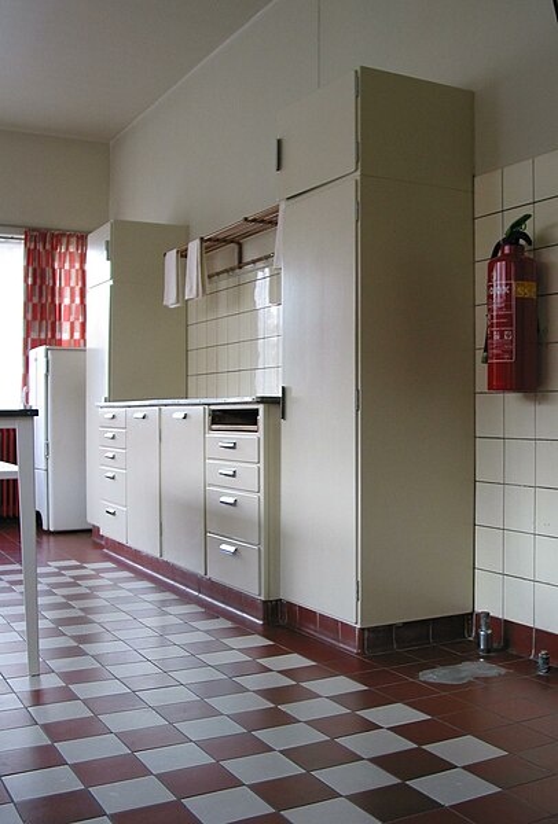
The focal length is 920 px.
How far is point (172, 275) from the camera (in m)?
5.78
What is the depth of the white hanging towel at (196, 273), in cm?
544.5
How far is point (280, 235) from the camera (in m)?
4.46
